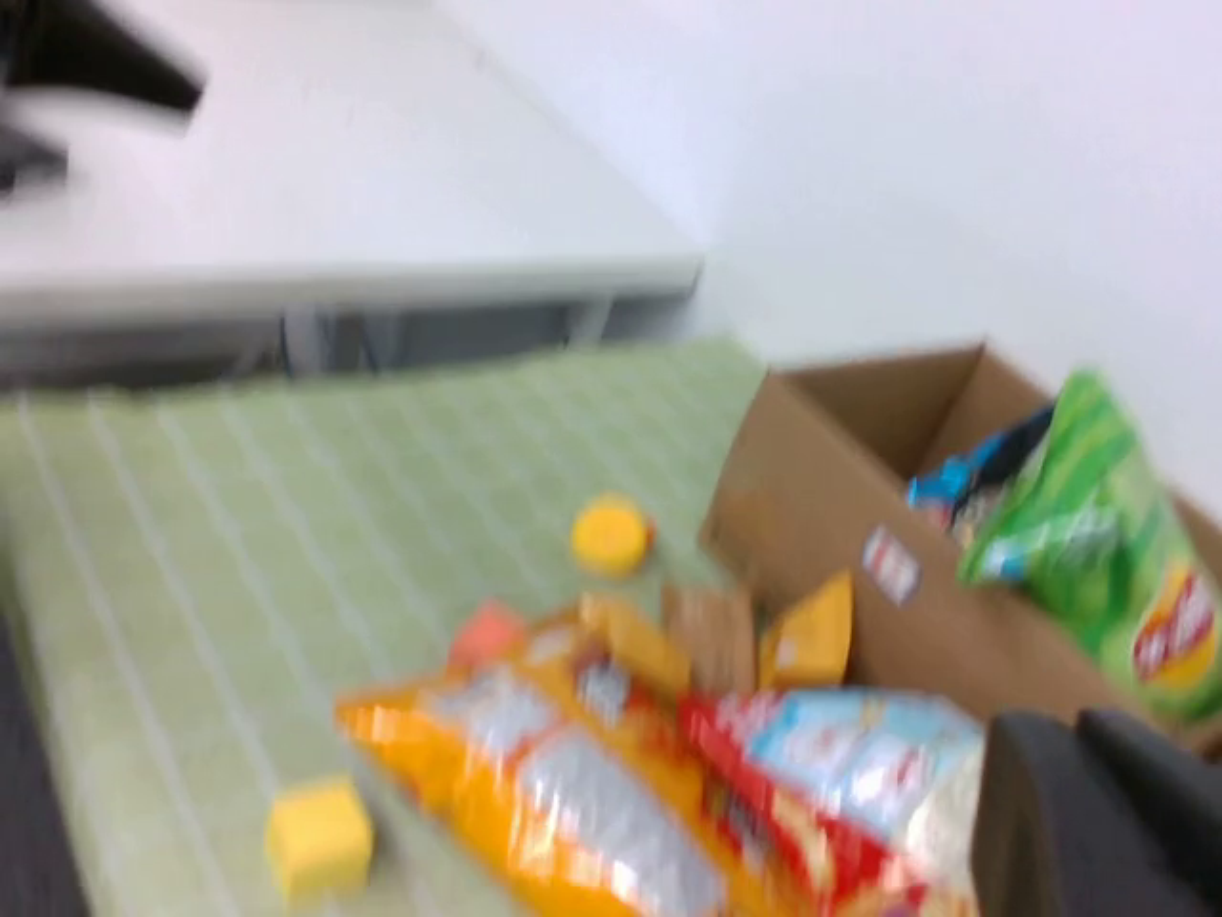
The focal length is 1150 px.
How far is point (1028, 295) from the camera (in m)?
0.792
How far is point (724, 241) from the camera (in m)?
1.017
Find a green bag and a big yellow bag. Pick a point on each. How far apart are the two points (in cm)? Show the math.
Green bag: pixel (1083, 530), depth ~ 54.1 cm
Big yellow bag: pixel (554, 763), depth ~ 51.4 cm
Difference in the image plane ~ 26.5 cm
Depth difference = 54.1 - 51.4 = 2.7 cm
Straight-line distance = sqrt(difference in the image plane**2 + depth difference**2) = sqrt(26.5**2 + 2.7**2) = 26.6 cm
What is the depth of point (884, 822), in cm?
53.1
